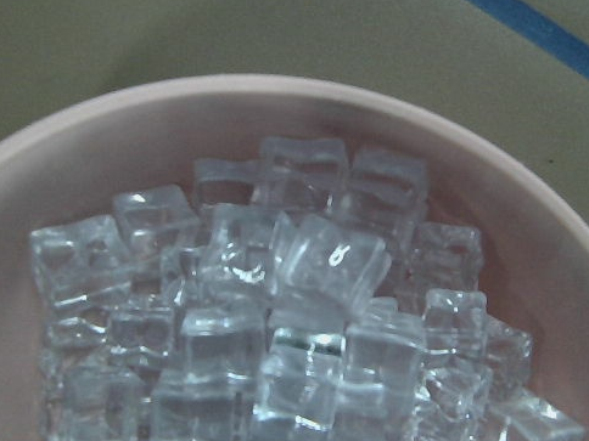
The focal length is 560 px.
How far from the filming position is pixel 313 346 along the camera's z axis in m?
0.16

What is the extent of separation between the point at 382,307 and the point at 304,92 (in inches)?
2.95

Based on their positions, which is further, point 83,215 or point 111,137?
point 83,215

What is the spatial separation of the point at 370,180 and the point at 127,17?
0.390 ft

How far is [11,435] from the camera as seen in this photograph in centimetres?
18.7

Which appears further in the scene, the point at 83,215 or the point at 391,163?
the point at 83,215

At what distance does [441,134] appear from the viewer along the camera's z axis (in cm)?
11.8

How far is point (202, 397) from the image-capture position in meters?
0.17

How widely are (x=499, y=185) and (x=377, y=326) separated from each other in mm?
55

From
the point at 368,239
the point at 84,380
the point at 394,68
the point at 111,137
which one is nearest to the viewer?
the point at 111,137

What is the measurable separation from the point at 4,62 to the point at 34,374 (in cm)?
11.5

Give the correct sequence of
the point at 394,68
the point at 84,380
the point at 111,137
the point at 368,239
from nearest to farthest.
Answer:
the point at 111,137
the point at 368,239
the point at 84,380
the point at 394,68

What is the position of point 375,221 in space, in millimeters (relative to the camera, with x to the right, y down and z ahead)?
(23, 0, 157)

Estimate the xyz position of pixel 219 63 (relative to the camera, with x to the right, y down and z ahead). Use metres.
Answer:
(-0.028, -0.058, 0.212)

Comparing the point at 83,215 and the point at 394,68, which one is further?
the point at 394,68

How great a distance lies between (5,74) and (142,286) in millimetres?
105

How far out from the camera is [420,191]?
0.16 meters

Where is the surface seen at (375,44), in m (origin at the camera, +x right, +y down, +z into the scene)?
(0.030, -0.066, 0.209)

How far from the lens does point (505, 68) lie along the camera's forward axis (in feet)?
0.68

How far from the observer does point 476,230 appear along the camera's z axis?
164mm

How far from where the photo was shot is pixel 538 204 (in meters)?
0.12

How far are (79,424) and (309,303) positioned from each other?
8.9 cm

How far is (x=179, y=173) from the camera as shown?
17.2 cm
